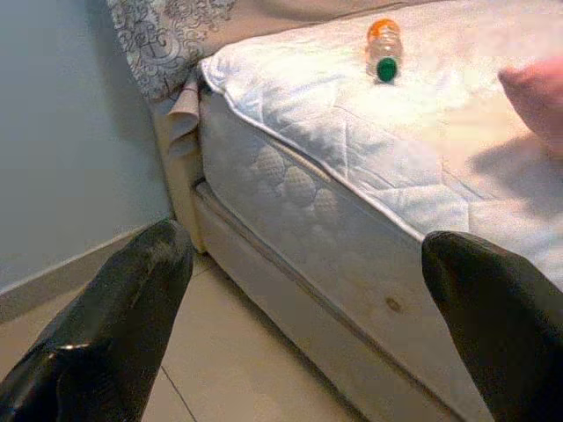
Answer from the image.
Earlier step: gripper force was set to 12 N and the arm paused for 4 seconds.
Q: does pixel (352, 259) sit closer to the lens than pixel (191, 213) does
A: yes
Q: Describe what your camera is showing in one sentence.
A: A small clear bottle with an orange label and a green cap lies on a white quilted mattress beside a wall, with two dark gripper fingers in the foreground and something pinkish at the right edge.
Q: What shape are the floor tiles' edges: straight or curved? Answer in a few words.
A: Straight edges
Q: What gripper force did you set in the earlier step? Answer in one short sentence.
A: The gripper force was set to 12 N.
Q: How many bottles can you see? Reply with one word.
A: One
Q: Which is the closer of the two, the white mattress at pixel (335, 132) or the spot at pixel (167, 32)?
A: the white mattress
